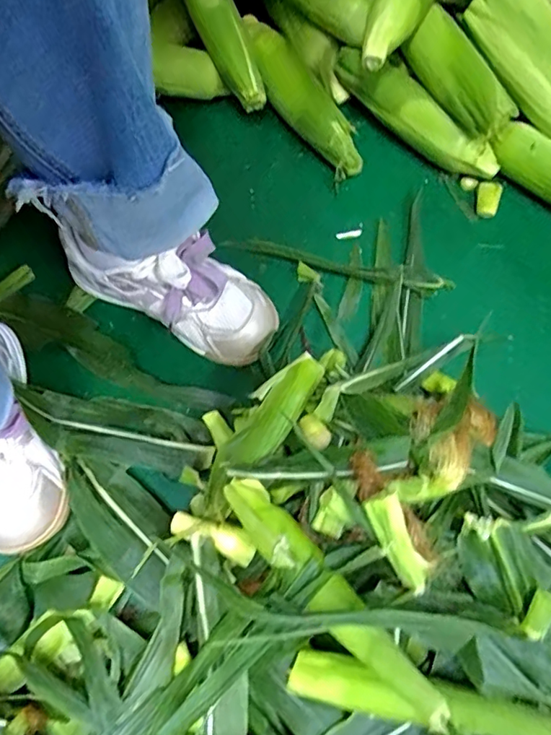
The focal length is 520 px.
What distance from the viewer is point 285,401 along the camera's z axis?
1.468 feet

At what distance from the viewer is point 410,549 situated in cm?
35.0

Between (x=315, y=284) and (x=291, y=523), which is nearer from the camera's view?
(x=291, y=523)

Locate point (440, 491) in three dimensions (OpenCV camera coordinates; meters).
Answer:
(0.126, 0.094, 0.395)

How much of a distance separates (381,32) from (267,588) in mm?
542

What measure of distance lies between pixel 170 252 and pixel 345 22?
356 millimetres

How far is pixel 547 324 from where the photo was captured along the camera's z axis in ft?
1.928

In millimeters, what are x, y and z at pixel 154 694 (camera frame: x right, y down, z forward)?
(-97, 264, 418)

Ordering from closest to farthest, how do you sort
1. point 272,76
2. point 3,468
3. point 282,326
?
point 3,468, point 282,326, point 272,76

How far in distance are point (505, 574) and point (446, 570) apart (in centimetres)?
3.9

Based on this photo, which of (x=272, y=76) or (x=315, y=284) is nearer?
(x=315, y=284)

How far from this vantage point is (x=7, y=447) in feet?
1.512

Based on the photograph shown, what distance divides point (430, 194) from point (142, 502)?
478 millimetres

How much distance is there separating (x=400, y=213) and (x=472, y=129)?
113 mm

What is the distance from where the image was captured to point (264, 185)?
62.6 centimetres

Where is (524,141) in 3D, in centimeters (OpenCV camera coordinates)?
(28.3, -25.6, 58.8)

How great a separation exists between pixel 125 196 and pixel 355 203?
33.4cm

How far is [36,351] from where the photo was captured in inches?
21.54

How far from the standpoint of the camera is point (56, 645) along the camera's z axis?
0.451m

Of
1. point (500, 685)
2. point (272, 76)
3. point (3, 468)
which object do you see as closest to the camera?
point (500, 685)

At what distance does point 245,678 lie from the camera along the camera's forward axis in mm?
405

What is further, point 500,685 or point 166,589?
point 166,589

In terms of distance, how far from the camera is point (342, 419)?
0.450 metres
